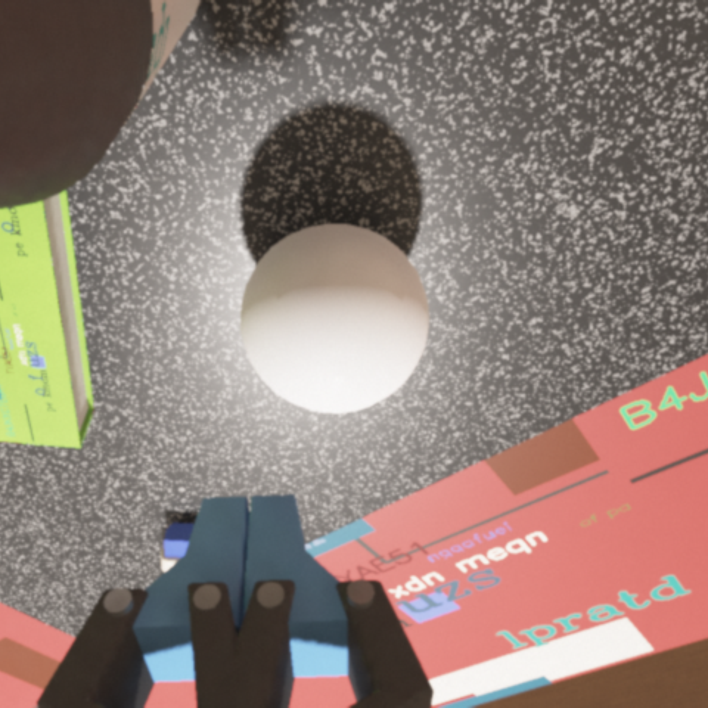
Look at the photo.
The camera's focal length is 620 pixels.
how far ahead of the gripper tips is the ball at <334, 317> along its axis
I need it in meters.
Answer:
0.051
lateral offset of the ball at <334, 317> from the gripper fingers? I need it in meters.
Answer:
right: 0.019
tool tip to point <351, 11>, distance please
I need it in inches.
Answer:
5.2
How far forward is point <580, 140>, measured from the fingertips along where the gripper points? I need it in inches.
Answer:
4.0
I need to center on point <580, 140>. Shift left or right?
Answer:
right
